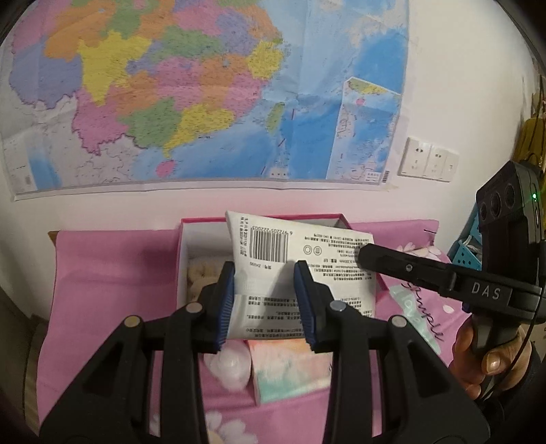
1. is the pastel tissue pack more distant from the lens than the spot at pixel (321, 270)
Yes
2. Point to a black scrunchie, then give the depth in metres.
This image doesn't seem to have a black scrunchie in it.
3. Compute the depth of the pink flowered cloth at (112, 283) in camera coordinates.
0.303 meters
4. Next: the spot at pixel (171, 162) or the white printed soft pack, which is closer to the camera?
The white printed soft pack
